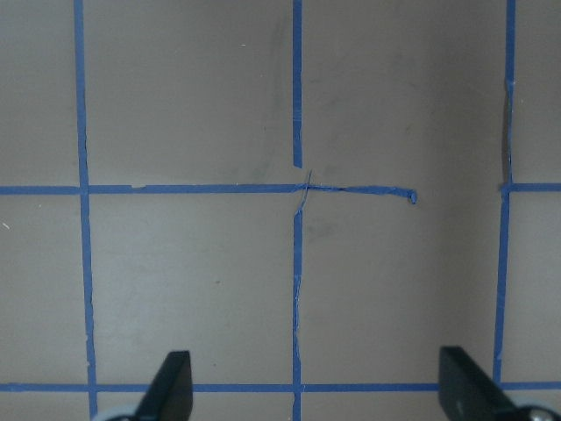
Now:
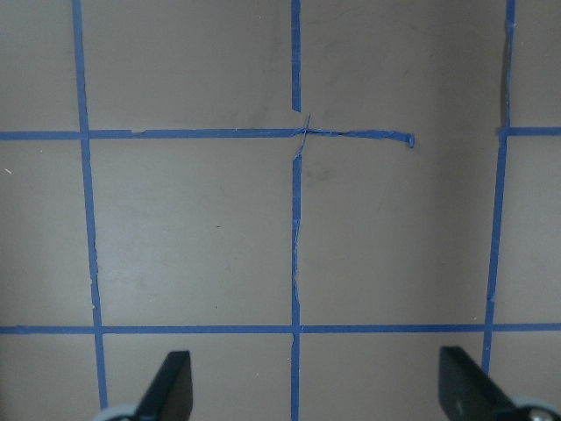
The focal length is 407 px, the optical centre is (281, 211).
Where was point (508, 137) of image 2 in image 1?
[511, 193]
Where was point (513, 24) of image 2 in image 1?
[512, 83]
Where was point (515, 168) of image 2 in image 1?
[519, 224]
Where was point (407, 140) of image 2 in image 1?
[409, 196]
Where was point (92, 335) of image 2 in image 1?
[86, 393]
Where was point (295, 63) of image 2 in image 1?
[296, 120]
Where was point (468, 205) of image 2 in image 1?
[472, 261]
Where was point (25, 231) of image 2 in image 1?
[21, 286]
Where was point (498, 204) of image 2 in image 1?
[502, 260]
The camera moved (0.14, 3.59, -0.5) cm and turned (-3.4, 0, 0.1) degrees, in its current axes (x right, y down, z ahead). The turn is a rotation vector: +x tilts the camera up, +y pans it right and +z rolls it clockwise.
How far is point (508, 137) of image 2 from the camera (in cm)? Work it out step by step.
In image 1: (511, 193)
Lens distortion: small
With the camera's turn undone = (511, 193) rotated by (3.4, 0, -0.1) degrees = (512, 168)
Disparity in y = 168 - 137 = 31 px
Pixels from centre = 168 - 211 = -43 px
Depth = (focal length × move down - pixels from centre × move ahead) / disparity = (407 × 3.59 - (-43) × (-0.5)) / 31 = (1461.13 - 21.5) / 31 = 1439.63 / 31 = 46.4 cm
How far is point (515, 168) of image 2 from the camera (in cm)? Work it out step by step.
In image 1: (519, 224)
Lens distortion: small
With the camera's turn undone = (519, 224) rotated by (3.4, 0, -0.1) degrees = (519, 199)
Disparity in y = 199 - 168 = 31 px
Pixels from centre = 199 - 211 = -12 px
Depth = (focal length × move down - pixels from centre × move ahead) / disparity = (407 × 3.59 - (-12) × (-0.5)) / 31 = (1461.13 - 6) / 31 = 1455.13 / 31 = 46.9 cm
